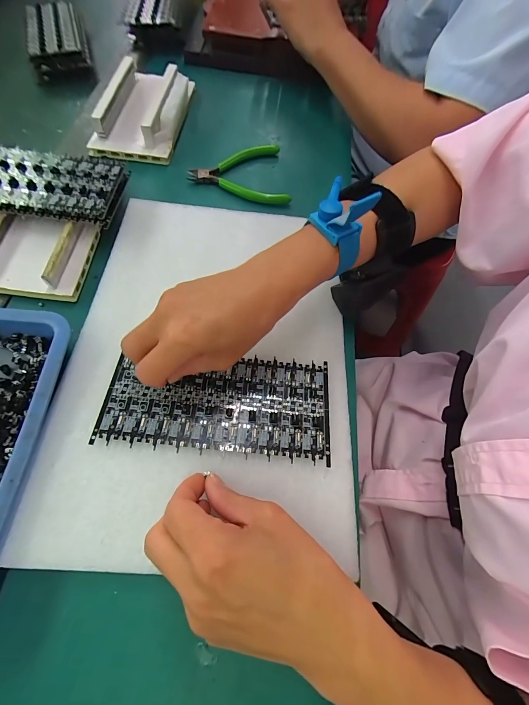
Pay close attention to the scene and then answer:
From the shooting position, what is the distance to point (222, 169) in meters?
0.357

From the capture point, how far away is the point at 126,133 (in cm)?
37.3

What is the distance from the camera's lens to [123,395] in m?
0.225

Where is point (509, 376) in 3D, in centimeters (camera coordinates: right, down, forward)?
(14.8, 1.4, 18.5)

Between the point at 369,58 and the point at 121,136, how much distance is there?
1.011 feet

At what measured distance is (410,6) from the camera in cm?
39.7

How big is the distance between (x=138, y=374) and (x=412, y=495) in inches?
10.61

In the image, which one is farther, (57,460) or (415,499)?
(415,499)

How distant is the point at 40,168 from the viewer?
0.291 metres

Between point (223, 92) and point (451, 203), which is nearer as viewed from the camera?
point (451, 203)

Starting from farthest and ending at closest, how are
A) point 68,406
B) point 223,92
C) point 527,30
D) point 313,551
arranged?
point 223,92
point 527,30
point 68,406
point 313,551

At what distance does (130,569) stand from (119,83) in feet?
1.662

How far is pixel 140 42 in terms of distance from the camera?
46.1 centimetres

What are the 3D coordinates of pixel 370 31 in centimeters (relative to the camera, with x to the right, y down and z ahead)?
(18.4, -55.6, 53.0)

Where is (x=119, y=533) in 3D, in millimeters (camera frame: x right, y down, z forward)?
(-89, 111, 187)

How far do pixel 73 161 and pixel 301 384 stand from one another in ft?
1.007

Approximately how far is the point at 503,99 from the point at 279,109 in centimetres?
26.4

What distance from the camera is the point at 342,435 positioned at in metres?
0.227

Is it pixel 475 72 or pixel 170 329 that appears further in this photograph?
pixel 475 72

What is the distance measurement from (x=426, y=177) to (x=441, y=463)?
9.72 inches

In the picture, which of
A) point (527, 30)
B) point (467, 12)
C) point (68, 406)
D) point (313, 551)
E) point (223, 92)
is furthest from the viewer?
point (223, 92)

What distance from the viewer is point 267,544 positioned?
0.482 ft

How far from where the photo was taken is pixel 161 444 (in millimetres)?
210
